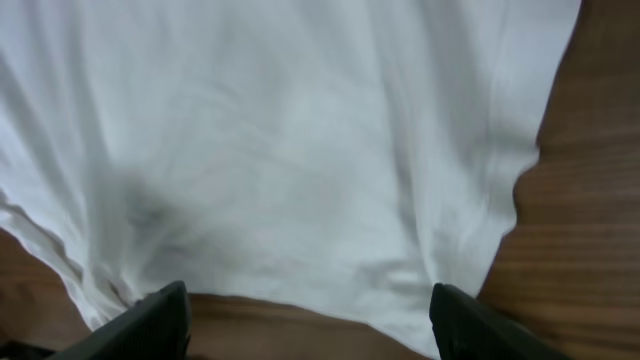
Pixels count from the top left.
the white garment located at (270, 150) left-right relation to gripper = Left.
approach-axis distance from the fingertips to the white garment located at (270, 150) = 5.5 in.
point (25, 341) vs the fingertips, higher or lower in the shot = Lower.
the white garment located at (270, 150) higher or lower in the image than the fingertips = Higher.
